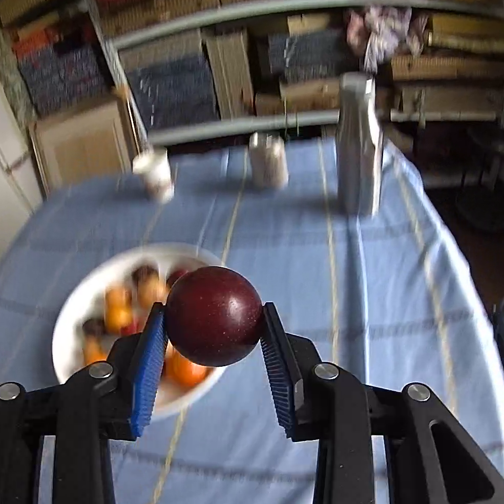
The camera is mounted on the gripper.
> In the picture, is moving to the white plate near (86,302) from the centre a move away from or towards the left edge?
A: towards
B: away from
A
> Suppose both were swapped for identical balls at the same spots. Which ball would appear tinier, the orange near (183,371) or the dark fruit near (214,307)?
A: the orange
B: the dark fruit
A
